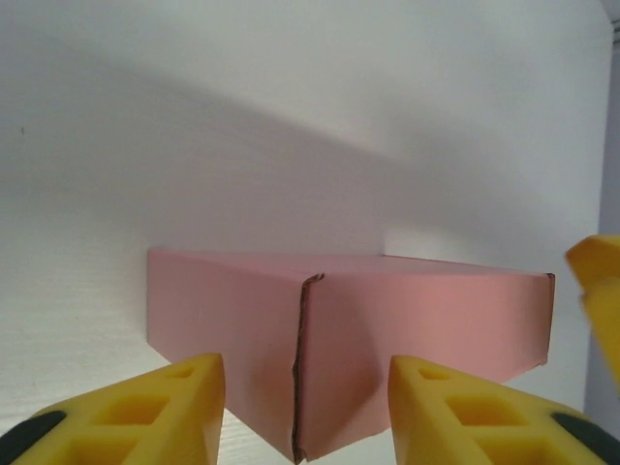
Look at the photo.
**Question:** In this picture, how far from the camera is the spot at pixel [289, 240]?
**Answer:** Close to 8.0 inches.

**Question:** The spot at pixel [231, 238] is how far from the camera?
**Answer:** That's 7.1 inches.

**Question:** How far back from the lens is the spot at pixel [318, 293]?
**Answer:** The depth is 3.3 inches.

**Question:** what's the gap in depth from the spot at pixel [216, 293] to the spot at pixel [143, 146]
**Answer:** Just about 1.6 inches.

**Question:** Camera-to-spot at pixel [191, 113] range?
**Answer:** It's about 6.5 inches away.

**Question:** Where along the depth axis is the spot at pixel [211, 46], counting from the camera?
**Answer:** It's roughly 6.6 inches from the lens.

